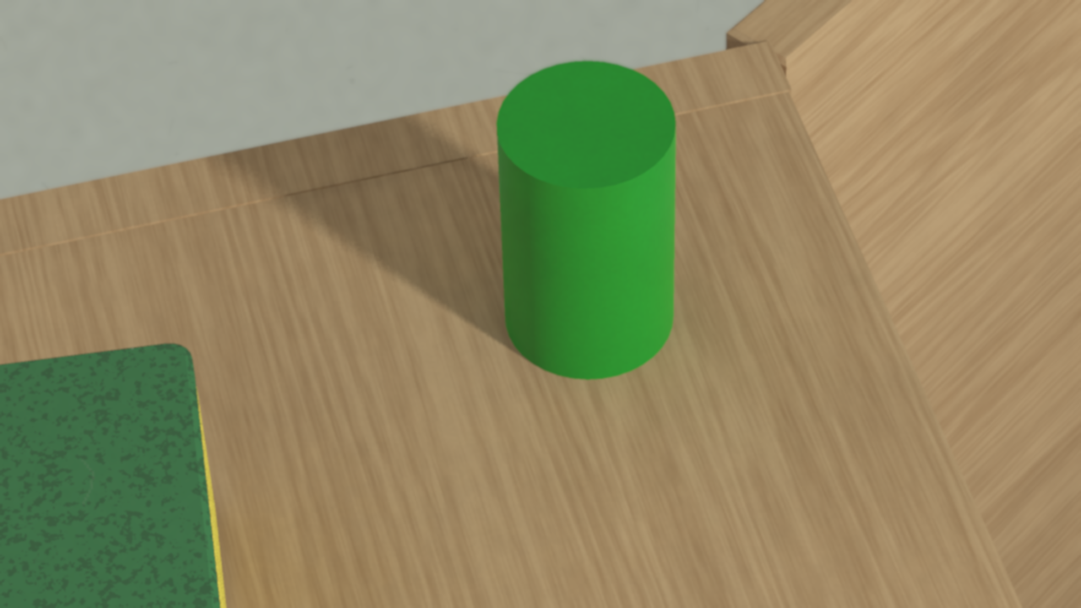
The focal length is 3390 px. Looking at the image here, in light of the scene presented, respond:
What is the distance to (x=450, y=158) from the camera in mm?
595

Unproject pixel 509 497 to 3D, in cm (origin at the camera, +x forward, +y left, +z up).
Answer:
(54.5, 0.5, -3.1)

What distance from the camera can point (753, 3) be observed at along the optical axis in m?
2.375

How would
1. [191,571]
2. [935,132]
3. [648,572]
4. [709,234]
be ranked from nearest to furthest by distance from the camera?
1. [191,571]
2. [648,572]
3. [709,234]
4. [935,132]

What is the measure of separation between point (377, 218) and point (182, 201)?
0.034 m

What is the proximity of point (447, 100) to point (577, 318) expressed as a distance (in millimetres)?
1776

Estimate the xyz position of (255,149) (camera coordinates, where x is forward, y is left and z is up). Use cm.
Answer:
(59.8, 5.0, 2.7)

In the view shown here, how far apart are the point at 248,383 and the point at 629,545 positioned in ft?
0.235

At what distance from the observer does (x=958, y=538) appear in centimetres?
53.8

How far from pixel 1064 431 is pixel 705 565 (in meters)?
0.312

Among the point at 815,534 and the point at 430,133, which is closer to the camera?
the point at 815,534

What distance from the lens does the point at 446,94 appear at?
7.620ft

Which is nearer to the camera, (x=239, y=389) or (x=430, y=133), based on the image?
(x=239, y=389)

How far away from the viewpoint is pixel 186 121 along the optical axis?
2311mm

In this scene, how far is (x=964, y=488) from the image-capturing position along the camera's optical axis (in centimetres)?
54.5

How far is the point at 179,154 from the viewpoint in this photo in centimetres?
229.0

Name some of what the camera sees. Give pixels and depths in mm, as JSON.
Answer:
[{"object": "cylinder", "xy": [587, 218], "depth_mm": 532}]

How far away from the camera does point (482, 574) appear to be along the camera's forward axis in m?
0.535
